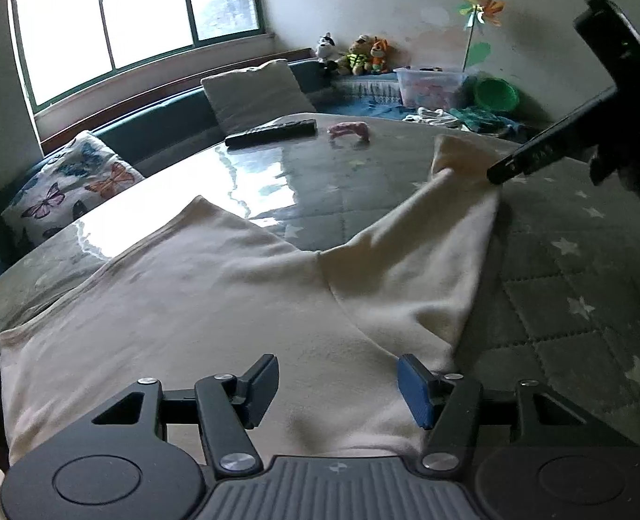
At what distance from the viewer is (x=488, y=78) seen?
1542mm

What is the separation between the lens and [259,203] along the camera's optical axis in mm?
369

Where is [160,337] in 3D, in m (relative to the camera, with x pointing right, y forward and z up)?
(-0.113, 0.222, -0.053)

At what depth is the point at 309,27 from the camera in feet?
7.629

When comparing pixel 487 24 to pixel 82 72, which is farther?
pixel 82 72

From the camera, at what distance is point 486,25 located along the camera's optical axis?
1.384 metres

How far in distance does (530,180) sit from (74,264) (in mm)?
545

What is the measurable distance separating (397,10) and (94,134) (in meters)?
1.917

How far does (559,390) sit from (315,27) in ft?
9.384

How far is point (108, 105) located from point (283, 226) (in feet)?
8.035

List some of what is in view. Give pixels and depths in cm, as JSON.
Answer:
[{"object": "remote", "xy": [270, 132], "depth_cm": 58.1}, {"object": "cream shirt", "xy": [188, 296], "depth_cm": 25.2}, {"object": "counter", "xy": [548, 249], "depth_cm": 23.2}]

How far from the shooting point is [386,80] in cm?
191.1

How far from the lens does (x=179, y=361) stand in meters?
0.201

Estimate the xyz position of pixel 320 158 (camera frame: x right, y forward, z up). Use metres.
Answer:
(0.000, 0.460, 0.139)

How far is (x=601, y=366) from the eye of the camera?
0.468ft

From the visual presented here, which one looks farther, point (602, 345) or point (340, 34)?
point (340, 34)

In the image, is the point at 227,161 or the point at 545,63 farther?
the point at 545,63

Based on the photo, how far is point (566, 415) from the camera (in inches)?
2.65
